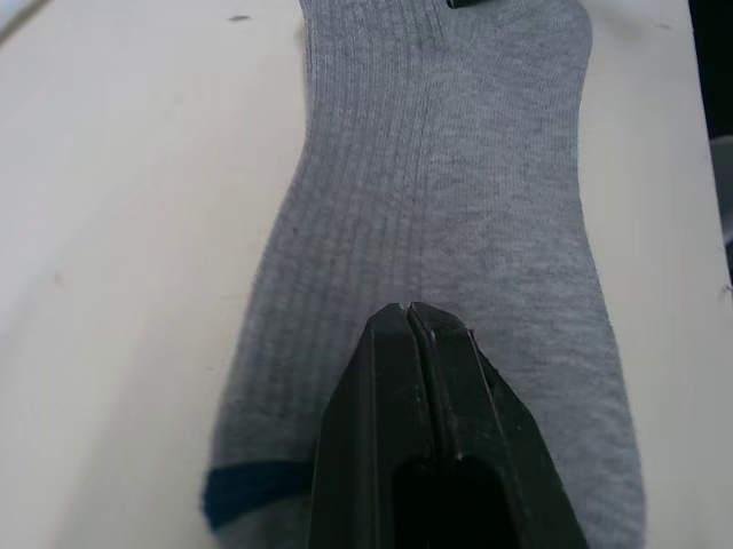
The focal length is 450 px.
Where in the image can you see the flat grey ribbed sock? [458, 206]
Depth reading at the spot at pixel [182, 331]? ~10.9 centimeters
